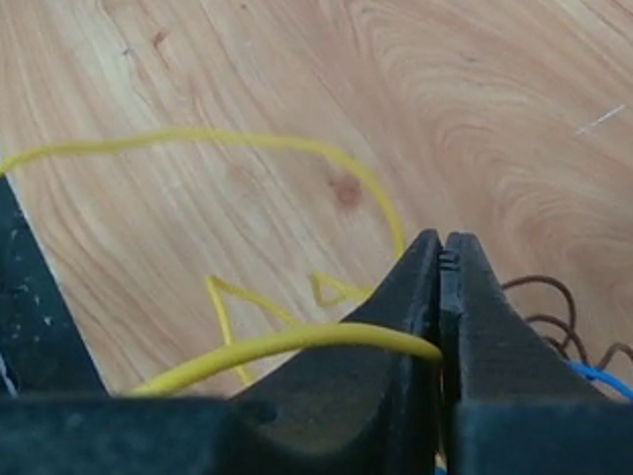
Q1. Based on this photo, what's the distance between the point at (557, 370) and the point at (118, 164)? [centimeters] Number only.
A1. 33.0

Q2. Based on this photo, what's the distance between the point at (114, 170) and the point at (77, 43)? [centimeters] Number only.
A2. 8.0

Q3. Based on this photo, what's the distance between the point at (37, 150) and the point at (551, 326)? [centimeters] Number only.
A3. 24.1

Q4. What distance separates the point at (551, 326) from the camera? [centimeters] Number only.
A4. 30.3

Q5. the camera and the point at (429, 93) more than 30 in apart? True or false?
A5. False

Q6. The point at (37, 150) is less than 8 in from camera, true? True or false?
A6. False

